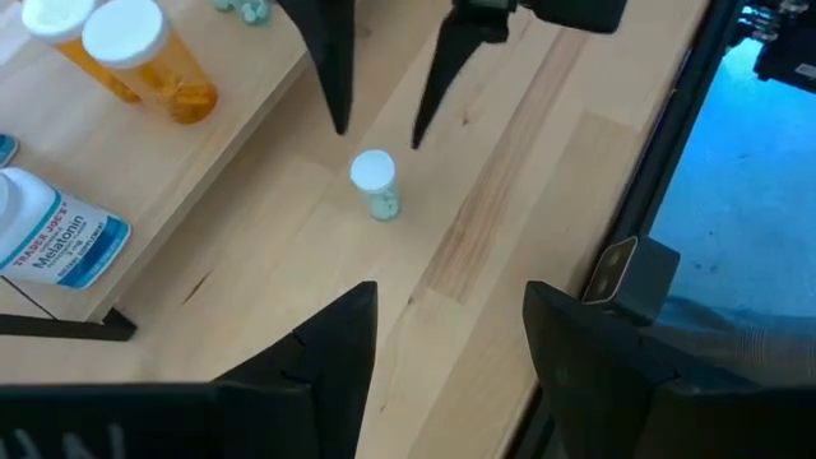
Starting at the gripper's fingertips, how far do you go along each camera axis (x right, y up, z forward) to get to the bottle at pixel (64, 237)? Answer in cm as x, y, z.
(-19.4, 1.7, 10.6)
